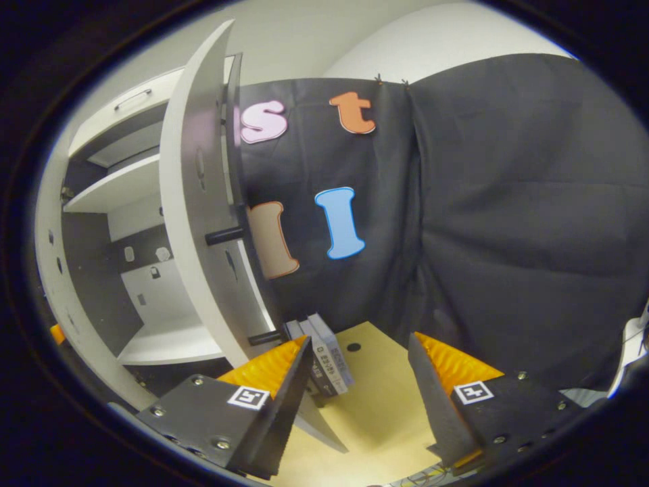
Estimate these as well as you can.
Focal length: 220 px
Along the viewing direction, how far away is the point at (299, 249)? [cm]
90.6
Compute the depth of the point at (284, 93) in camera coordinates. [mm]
752
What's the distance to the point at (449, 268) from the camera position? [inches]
34.0
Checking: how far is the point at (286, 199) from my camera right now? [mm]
846
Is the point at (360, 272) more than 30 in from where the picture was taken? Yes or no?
Yes
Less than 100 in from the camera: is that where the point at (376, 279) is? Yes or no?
Yes
